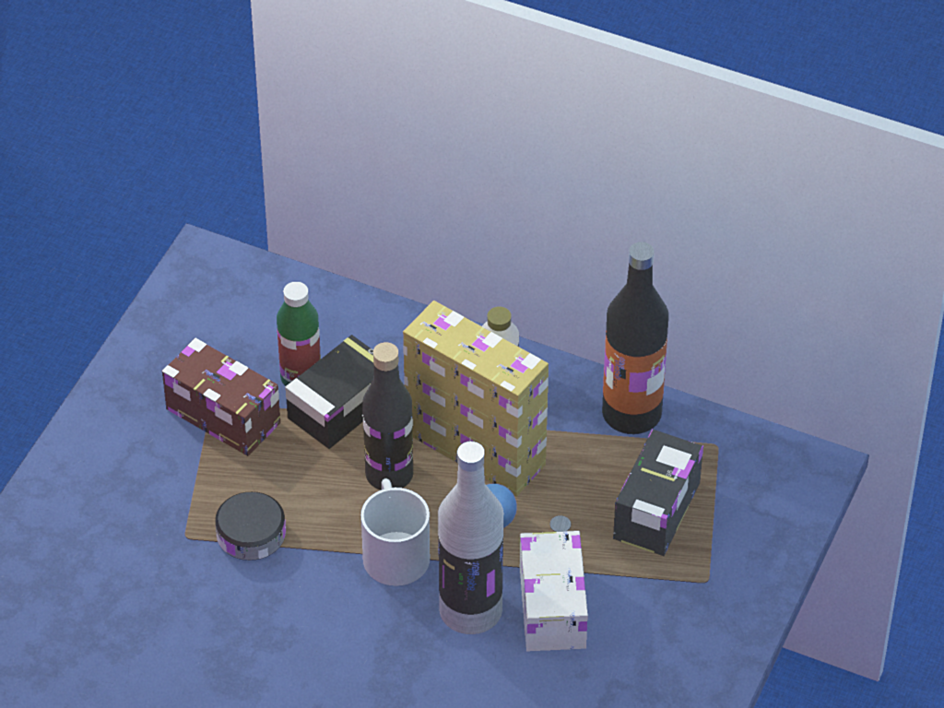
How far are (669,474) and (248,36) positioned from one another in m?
1.991

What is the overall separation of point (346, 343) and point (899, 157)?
0.728 metres

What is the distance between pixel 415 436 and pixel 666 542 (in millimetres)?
356

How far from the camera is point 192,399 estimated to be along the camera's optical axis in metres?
4.040

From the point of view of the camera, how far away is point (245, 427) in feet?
13.136

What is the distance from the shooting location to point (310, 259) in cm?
464.9

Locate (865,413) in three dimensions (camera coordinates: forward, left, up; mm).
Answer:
(4375, -531, -80)

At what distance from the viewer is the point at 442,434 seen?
4019 millimetres

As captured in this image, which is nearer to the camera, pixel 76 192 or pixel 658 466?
pixel 658 466

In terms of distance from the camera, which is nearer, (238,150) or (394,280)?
(394,280)

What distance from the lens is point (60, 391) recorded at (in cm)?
516.2

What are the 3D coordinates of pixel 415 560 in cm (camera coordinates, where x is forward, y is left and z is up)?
(389.4, 6.8, -24.9)

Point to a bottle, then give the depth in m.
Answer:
[635,349], 3.950 m

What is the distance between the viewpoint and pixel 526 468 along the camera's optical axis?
3.992 meters

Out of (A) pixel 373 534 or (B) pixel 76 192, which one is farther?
(B) pixel 76 192

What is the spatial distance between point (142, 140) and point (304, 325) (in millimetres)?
1567

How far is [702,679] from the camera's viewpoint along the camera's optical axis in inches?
150.89

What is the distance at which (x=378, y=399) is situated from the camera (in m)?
3.896
